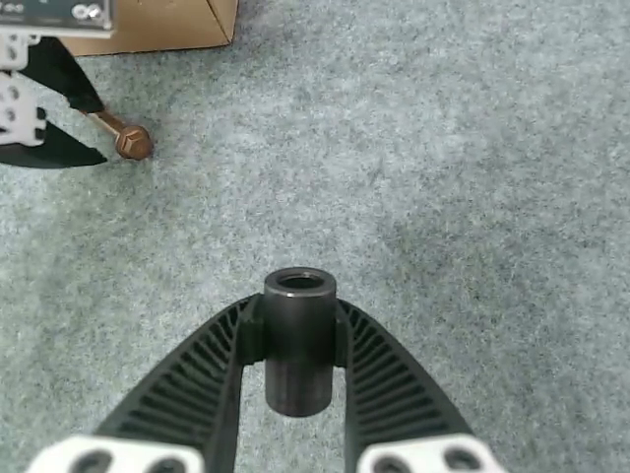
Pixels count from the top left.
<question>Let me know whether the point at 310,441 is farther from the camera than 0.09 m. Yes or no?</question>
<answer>yes</answer>
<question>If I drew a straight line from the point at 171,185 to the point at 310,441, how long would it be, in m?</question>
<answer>approximately 0.156 m</answer>
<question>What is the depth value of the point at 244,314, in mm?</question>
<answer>approximately 119 mm</answer>
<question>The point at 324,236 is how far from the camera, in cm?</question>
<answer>approximately 23.3 cm</answer>
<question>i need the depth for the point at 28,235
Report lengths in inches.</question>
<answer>approximately 10.2 in</answer>
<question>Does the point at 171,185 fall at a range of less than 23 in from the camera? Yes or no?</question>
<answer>yes</answer>
